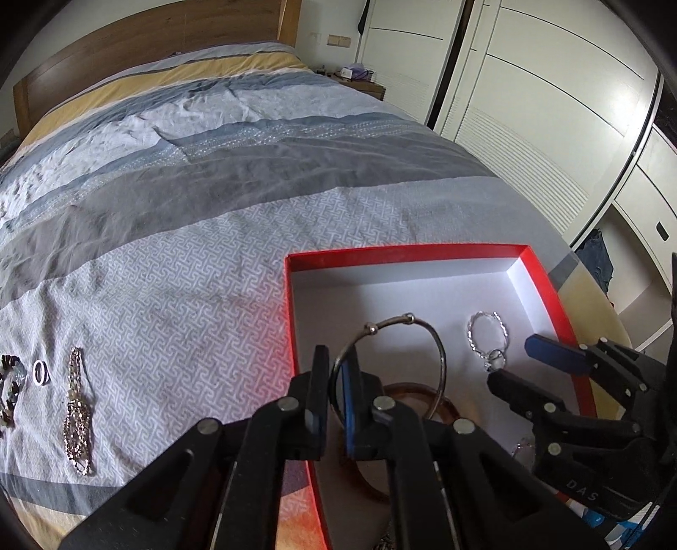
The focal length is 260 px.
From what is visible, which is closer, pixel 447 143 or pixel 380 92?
pixel 447 143

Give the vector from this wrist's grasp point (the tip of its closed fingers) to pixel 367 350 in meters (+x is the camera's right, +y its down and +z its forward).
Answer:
(0.020, 0.005, 0.024)

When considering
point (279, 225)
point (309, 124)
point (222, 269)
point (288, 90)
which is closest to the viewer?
point (222, 269)

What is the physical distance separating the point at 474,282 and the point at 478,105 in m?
1.164

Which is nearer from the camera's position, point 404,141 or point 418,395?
point 418,395

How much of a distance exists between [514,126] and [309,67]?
51.00 inches

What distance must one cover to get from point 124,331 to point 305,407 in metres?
0.143

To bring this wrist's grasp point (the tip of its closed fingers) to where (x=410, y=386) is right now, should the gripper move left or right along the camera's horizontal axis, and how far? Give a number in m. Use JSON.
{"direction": "right", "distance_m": 0.044}

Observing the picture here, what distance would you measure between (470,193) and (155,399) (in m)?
0.389

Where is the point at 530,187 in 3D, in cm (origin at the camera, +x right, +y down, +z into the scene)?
(80.1, -39.8, 78.5)

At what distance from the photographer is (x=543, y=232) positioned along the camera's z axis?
0.299m

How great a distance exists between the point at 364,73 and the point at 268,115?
1.376 metres

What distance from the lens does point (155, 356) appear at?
12.7 cm

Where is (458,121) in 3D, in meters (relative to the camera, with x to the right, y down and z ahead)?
(0.600, -0.796, 0.981)

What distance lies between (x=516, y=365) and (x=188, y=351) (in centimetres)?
23.3

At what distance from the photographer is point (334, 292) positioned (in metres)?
0.171

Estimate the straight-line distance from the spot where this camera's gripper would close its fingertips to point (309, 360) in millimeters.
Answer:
22

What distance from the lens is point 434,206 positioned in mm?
255

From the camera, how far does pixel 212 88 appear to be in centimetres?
55.3

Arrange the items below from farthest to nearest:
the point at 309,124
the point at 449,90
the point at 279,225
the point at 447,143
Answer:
the point at 449,90
the point at 447,143
the point at 309,124
the point at 279,225

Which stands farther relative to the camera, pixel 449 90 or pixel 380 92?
pixel 380 92

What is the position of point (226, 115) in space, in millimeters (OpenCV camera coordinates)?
(-203, -318, 381)

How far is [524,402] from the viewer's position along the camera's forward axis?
0.339ft

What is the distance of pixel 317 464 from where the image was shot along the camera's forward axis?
110 millimetres

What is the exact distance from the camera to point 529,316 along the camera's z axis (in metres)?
0.185

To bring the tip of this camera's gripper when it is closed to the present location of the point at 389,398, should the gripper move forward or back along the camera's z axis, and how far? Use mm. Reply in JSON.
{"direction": "back", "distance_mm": 50}

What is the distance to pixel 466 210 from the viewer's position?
0.875ft
